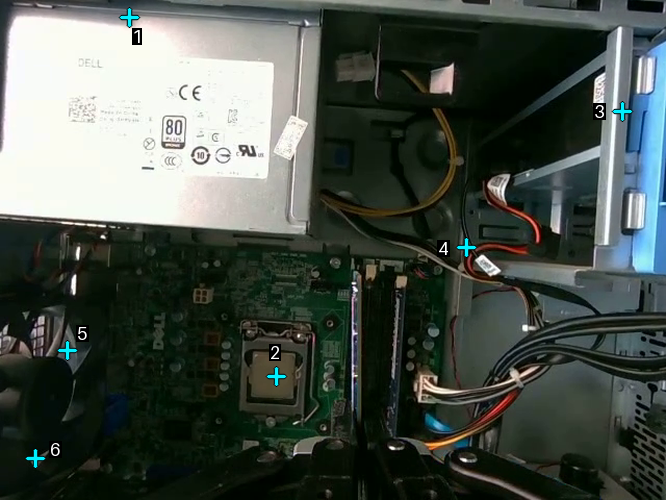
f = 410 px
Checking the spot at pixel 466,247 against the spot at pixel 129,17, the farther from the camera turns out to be the spot at pixel 466,247.
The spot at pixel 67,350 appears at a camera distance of 8.8 inches.
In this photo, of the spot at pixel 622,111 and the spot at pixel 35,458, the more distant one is the spot at pixel 35,458.
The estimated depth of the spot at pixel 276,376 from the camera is 11.3 inches.
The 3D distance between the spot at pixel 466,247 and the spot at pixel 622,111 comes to 6.2 inches.
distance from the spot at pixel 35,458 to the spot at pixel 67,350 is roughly 2.1 inches
